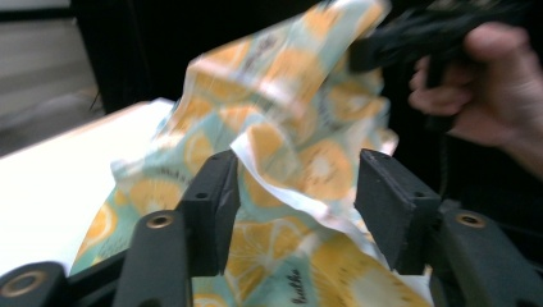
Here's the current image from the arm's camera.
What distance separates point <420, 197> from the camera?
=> 0.072 meters
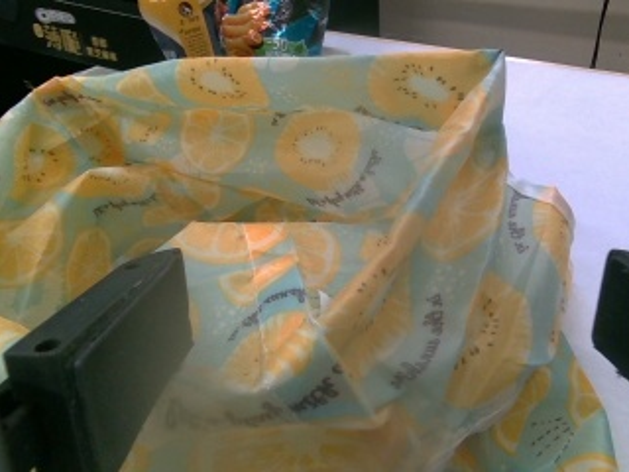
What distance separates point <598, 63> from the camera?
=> 1.275 meters
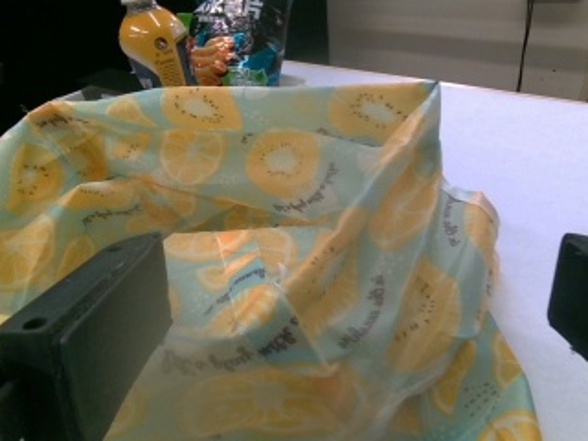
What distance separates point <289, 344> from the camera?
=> 0.117 meters
